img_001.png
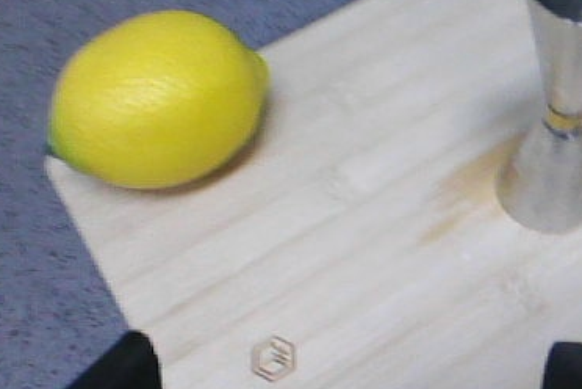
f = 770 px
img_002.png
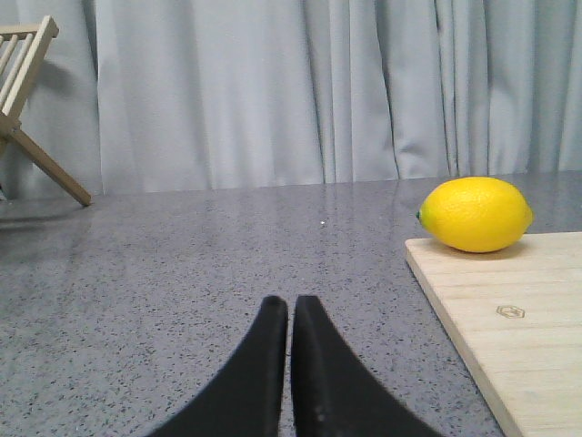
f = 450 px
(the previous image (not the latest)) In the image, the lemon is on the left.
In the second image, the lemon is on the right.
